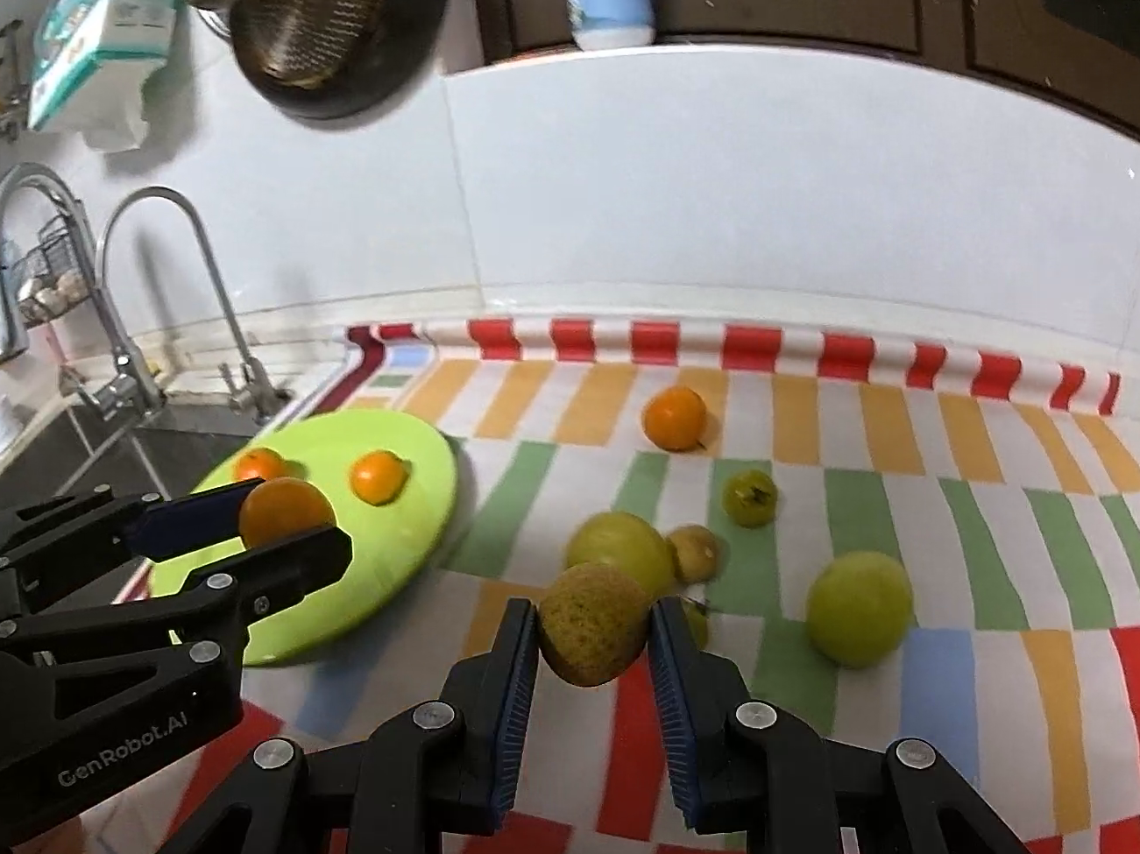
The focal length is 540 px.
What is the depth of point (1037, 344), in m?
0.32
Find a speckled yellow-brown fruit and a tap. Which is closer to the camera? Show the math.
Speckled yellow-brown fruit: at (596, 606), depth ≈ 11.2 cm
Tap: at (256, 397), depth ≈ 44.5 cm
Depths: 11.2 < 44.5
Closer to the camera: speckled yellow-brown fruit
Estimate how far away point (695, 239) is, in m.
0.37
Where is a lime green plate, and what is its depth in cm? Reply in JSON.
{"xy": [392, 539], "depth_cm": 28.3}
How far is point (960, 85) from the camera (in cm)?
23.4
